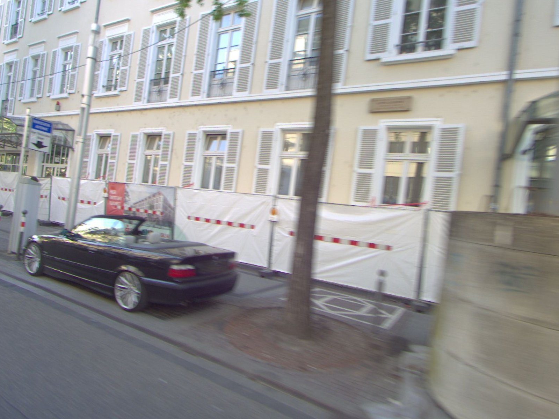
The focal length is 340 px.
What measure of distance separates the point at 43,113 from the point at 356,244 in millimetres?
16544

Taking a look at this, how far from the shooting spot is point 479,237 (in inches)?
124

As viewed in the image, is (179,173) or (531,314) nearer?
(531,314)

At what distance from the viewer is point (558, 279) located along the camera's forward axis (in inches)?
104

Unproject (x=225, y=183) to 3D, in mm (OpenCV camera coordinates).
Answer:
(-1672, -766, 10637)

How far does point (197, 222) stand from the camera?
393 inches

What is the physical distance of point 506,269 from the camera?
2900mm

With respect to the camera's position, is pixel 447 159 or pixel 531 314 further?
pixel 447 159

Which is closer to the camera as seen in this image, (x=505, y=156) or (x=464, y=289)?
(x=464, y=289)

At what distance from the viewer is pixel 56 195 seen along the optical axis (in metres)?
13.5

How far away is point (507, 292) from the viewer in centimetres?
288

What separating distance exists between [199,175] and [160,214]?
180 centimetres

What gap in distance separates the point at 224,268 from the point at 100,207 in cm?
905

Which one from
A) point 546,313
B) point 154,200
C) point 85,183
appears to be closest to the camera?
point 546,313

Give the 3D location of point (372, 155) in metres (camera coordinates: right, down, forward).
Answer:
(2.27, -1.27, 8.59)

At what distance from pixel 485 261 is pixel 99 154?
14.7 m

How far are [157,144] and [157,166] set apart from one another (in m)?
0.81

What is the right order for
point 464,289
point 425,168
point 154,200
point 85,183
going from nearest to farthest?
point 464,289 → point 425,168 → point 154,200 → point 85,183

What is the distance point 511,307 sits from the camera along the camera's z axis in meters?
2.83

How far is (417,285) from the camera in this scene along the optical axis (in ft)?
23.6

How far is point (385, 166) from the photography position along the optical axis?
866 cm

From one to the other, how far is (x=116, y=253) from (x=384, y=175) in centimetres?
635

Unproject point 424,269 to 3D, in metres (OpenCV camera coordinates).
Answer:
(2.93, 1.17, 7.14)
